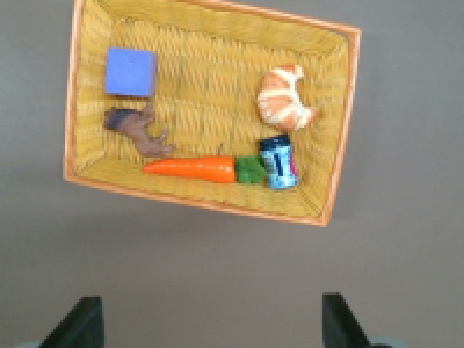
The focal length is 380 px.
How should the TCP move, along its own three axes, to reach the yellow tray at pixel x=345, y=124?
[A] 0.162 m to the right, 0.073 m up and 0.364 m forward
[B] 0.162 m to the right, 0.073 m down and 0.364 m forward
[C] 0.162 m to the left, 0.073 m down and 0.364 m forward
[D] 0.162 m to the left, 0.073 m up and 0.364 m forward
A
